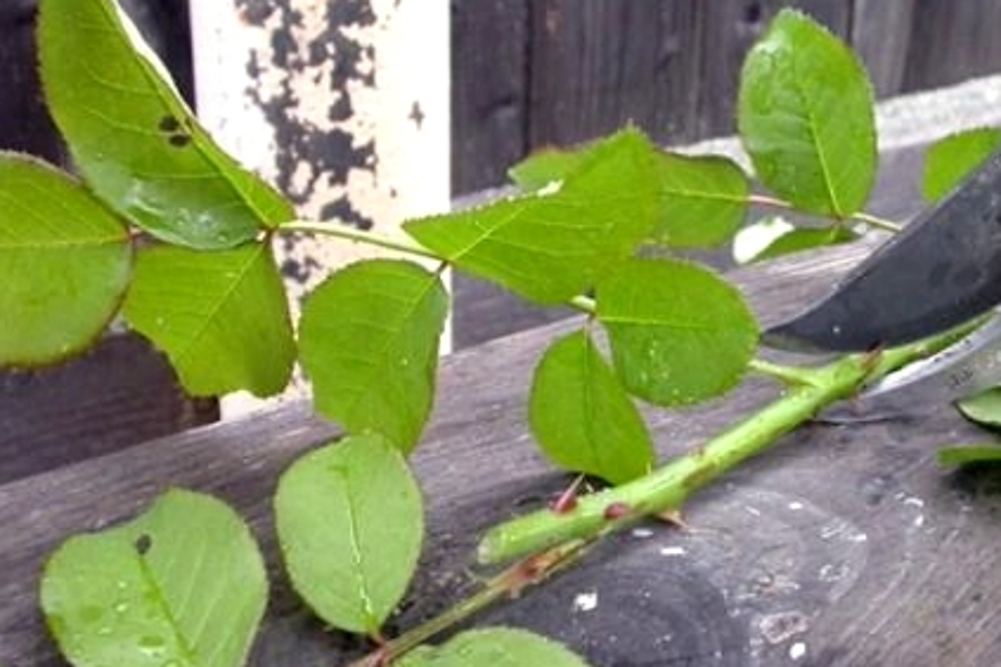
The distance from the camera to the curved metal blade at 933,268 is 55.2 centimetres.
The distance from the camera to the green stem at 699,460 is 54.3 centimetres.
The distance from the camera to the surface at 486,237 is 48.3 centimetres.
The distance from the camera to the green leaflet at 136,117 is 46.5 centimetres.
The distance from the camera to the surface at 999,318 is 56.8 centimetres.
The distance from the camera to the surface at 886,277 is 55.1 centimetres.
